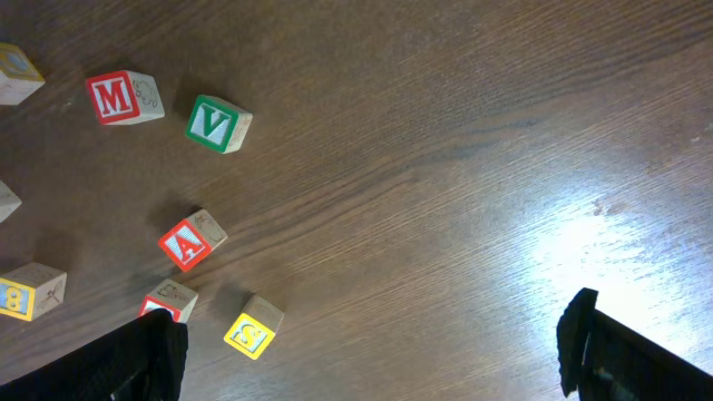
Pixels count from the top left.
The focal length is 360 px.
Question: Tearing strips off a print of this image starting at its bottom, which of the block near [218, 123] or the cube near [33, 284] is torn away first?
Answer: The cube.

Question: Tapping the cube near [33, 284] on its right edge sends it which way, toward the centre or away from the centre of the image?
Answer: Away from the centre.

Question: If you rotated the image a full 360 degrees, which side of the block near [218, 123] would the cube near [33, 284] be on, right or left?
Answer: Left.

